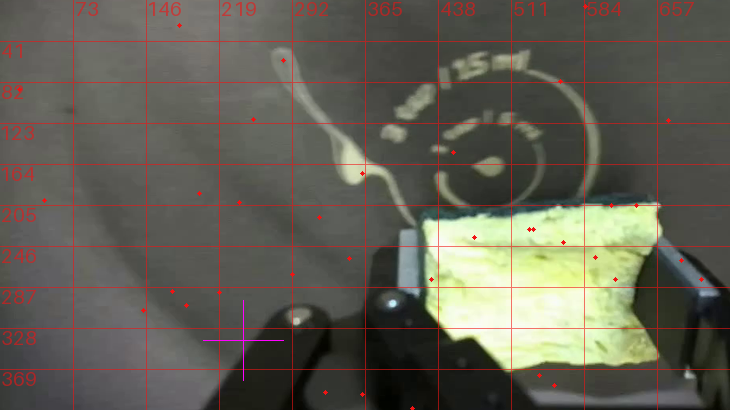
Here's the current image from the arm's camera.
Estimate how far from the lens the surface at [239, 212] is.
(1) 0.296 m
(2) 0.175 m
(2) 0.175 m
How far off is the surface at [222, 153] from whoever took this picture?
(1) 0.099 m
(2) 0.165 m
(2) 0.165 m
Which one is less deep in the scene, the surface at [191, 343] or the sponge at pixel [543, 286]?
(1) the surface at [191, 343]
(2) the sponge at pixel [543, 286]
(2) the sponge at pixel [543, 286]
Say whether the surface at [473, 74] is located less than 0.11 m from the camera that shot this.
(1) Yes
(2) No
(2) No
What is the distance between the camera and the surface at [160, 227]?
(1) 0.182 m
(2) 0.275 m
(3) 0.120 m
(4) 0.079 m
(1) 0.182 m
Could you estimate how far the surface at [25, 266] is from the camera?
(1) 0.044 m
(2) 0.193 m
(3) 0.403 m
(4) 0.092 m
(2) 0.193 m
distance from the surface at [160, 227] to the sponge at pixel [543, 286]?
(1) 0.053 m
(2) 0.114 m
(2) 0.114 m
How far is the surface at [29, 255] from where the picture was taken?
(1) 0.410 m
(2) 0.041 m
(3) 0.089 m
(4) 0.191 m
(4) 0.191 m
